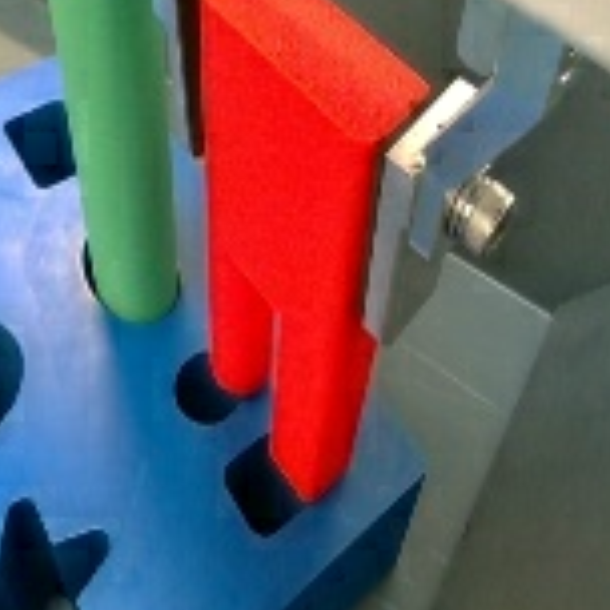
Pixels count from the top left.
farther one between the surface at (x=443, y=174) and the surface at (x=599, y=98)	surface at (x=599, y=98)
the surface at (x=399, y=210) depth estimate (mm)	112
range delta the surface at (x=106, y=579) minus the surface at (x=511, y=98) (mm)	68
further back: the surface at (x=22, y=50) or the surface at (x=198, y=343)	surface at (x=22, y=50)
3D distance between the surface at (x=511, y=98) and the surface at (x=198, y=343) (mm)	137
